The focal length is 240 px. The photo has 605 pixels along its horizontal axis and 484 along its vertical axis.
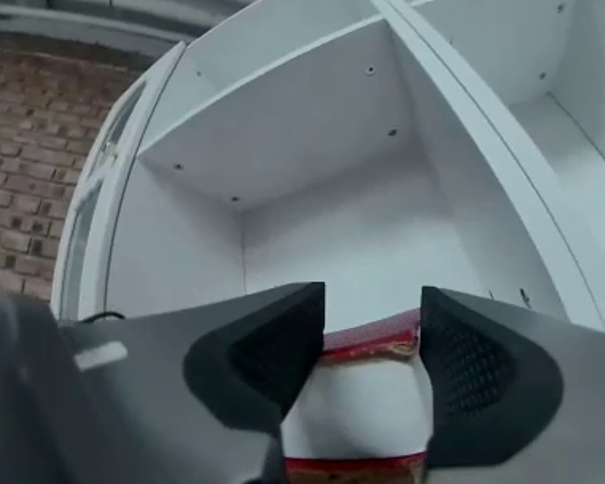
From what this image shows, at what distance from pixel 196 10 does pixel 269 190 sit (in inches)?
40.08

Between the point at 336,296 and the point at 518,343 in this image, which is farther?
the point at 336,296

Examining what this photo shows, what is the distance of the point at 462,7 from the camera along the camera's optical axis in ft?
0.437

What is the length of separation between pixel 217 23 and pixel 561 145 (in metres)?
1.302

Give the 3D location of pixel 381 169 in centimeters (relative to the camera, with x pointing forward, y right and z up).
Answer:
(38.2, 13.2, 12.1)

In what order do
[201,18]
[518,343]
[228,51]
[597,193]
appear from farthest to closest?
1. [201,18]
2. [228,51]
3. [597,193]
4. [518,343]

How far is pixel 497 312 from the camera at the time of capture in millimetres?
58

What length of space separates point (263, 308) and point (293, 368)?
3.2cm

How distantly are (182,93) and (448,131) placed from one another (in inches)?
19.79

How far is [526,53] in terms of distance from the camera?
0.543ft

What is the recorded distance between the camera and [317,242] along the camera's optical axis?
42.1 centimetres

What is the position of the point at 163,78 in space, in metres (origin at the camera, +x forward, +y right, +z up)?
(0.386, -0.288, 0.281)

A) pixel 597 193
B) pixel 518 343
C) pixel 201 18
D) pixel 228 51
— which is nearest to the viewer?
pixel 518 343

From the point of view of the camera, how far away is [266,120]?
0.295 m

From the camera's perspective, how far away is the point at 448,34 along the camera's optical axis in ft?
0.545

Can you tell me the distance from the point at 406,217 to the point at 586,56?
14.82 inches

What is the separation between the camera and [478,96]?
10.2 centimetres

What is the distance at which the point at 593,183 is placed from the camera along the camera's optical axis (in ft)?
0.606

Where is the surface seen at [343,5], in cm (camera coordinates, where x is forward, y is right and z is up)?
(33.9, 5.0, 47.5)

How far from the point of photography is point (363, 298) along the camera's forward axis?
359 mm

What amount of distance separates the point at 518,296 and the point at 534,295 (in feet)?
0.099

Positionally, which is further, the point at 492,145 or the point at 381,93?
the point at 381,93

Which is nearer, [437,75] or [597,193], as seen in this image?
[437,75]
